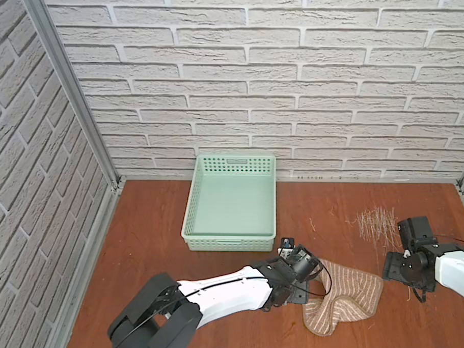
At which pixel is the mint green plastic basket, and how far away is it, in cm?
(233, 203), 117.4 cm
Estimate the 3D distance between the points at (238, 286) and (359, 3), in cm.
69.8
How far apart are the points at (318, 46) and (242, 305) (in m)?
0.68
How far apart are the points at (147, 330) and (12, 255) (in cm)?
48.0
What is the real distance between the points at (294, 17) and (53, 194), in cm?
73.4
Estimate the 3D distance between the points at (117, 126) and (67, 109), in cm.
14.2
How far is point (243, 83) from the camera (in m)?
1.00
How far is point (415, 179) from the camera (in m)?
1.26
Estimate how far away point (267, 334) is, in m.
0.90
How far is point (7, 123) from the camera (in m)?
0.76
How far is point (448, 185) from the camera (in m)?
1.24
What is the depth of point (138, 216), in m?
1.14
